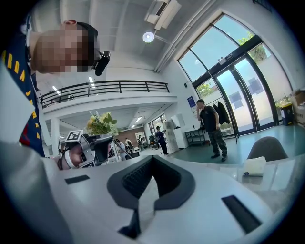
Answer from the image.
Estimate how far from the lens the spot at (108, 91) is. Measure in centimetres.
264.2 cm

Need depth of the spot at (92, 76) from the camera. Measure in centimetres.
353.4 cm

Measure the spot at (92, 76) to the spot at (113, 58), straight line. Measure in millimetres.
1944 mm

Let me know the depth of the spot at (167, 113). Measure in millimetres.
4785 mm

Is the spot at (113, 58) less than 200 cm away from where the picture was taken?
no

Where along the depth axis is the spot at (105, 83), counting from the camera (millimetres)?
2661 mm

